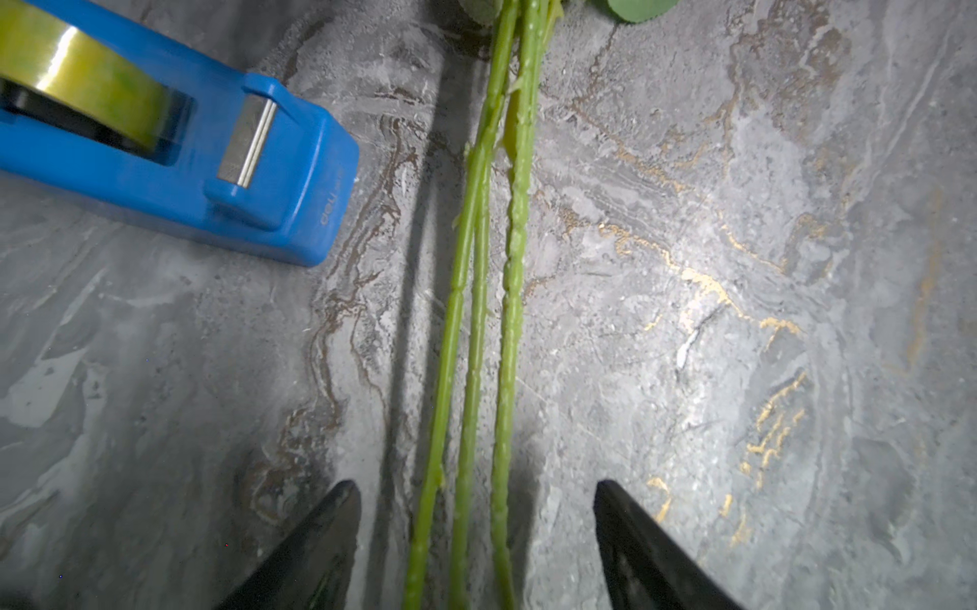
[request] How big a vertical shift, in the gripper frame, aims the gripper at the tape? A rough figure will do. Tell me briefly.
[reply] Go 9 cm up.
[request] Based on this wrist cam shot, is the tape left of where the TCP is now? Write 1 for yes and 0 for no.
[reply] 1
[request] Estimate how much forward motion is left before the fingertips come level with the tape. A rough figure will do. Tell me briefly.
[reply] The tape is 4 cm ahead.
